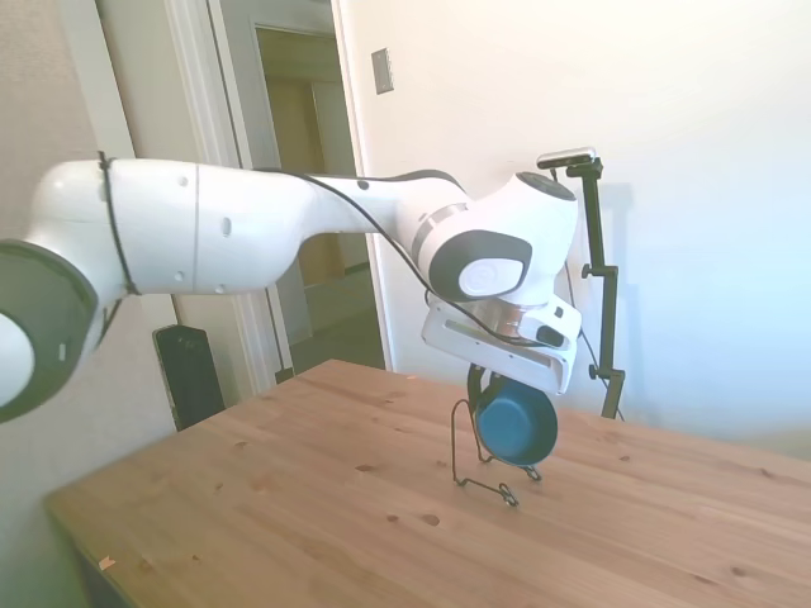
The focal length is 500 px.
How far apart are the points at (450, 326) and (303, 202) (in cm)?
26.3
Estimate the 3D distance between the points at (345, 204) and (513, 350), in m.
0.272
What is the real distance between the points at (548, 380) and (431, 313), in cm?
16.7
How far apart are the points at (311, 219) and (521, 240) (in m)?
0.213
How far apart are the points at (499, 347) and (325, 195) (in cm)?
28.3
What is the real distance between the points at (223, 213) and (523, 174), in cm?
29.8
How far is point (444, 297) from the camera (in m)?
0.508
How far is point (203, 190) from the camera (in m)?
0.378
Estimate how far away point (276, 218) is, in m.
0.407
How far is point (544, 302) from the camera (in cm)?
56.3
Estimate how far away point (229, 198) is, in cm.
38.5
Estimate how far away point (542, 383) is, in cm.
61.7
